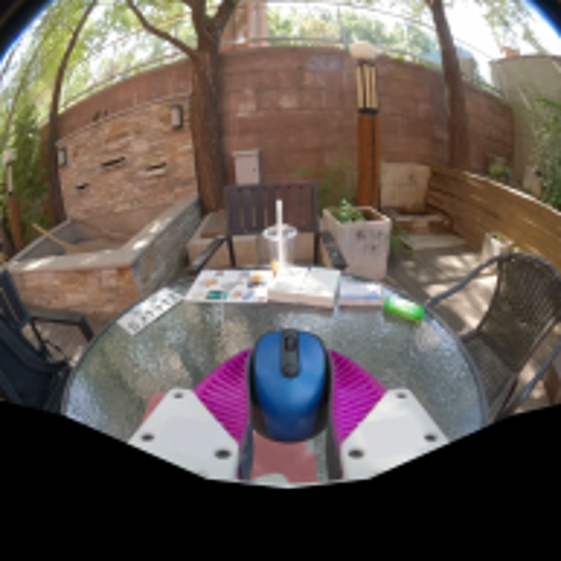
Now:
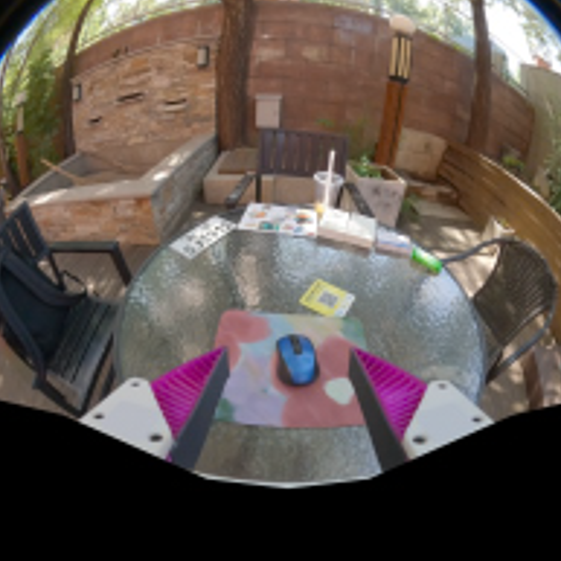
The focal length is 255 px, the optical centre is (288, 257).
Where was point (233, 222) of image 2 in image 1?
[182, 293]
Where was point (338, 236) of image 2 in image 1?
[292, 298]
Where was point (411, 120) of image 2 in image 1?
[391, 153]
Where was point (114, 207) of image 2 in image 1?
[99, 277]
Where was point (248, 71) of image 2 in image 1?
[223, 128]
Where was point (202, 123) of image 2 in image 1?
[183, 187]
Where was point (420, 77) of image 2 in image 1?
[393, 105]
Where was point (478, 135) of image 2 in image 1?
[459, 152]
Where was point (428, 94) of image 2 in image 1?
[404, 122]
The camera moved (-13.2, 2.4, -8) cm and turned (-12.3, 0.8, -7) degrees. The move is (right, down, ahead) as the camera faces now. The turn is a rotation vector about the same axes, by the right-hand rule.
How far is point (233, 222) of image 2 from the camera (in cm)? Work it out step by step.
In image 1: (182, 293)
Lens distortion: too large to triangulate
Depth by eye ≈ 69.0 cm
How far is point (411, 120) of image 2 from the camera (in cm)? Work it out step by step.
In image 1: (391, 153)
Lens distortion: too large to triangulate
Depth by eye ≈ 296.4 cm
